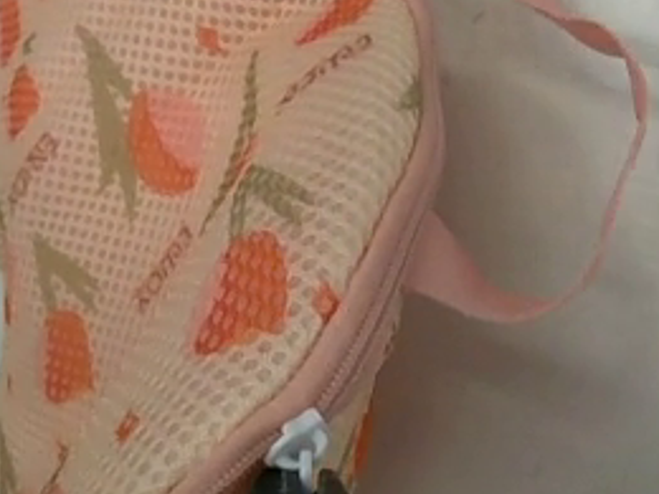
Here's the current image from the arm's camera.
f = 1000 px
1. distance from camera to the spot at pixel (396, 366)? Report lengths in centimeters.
24.8 cm.
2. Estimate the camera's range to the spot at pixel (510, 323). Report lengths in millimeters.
226 mm.
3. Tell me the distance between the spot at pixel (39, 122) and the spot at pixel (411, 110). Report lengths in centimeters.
12.2 cm.
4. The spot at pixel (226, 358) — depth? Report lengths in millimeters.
151 mm.
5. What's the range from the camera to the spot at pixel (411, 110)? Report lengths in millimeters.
177 mm.
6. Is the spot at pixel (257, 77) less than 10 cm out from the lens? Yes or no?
No.
